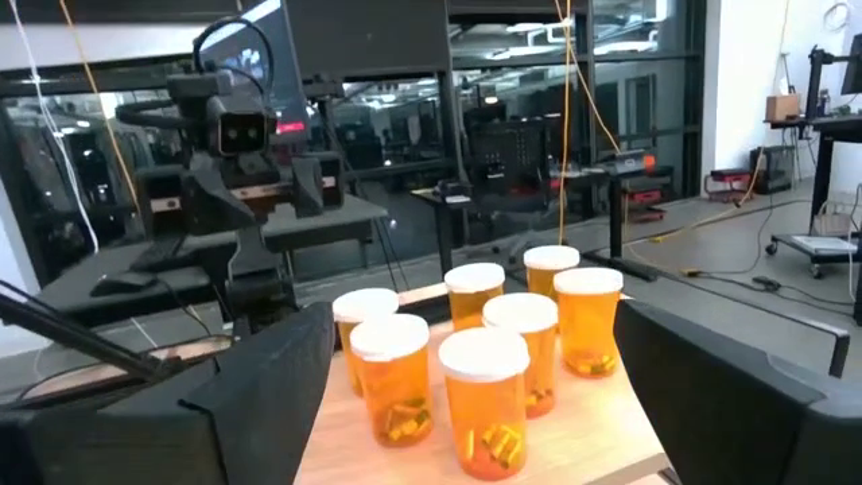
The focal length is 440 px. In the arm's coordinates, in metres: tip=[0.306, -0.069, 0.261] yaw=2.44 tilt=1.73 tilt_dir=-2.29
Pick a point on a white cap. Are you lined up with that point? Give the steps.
White cap: pixel (482, 350)
Going straight down, the gripper lands: below the picture
Offset right in the picture ≈ 0.005 m
Offset up in the picture ≈ 0.107 m
Picture right, in the arm's axes = (cos(yaw), sin(yaw)) = (cos(2.44), sin(2.44)) = (-0.764, 0.645)
Picture up, in the arm's axes = (-sin(yaw), cos(yaw)) = (-0.645, -0.764)
Move = offset right × picture right + offset up × picture up = 0.005 × (-0.764, 0.645) + 0.107 × (-0.645, -0.764) = (-0.073, -0.079) m
Goal = tip + move = (0.306, -0.069) + (-0.073, -0.079) = (0.233, -0.148) m
Distance to move = √((-0.073)² + (-0.079)²) = 0.108 m
Lined up (within 0.02 m)? 0.108 ≥ 0.02, so no
